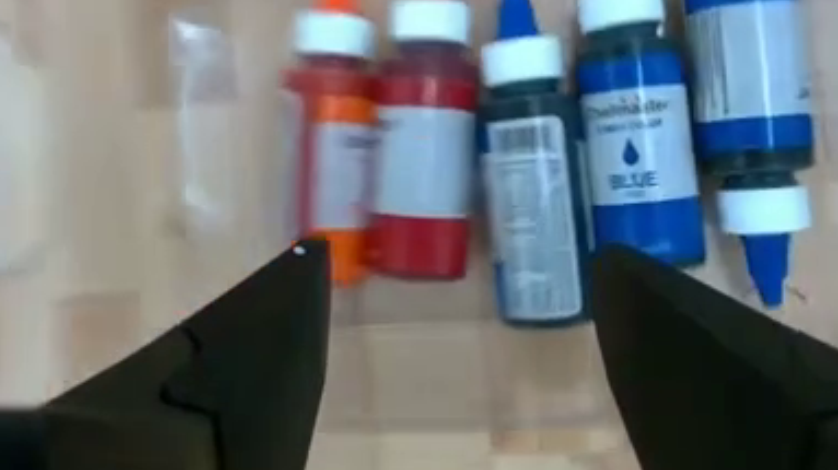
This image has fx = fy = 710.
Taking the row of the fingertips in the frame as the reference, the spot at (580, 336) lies below it.
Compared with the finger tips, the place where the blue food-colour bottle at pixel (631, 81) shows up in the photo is higher.
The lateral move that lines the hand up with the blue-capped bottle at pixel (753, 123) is 10 centimetres to the right.
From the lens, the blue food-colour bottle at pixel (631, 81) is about 23 centimetres away.
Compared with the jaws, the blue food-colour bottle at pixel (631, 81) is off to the right.
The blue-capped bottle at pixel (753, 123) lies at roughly 22 centimetres from the camera.
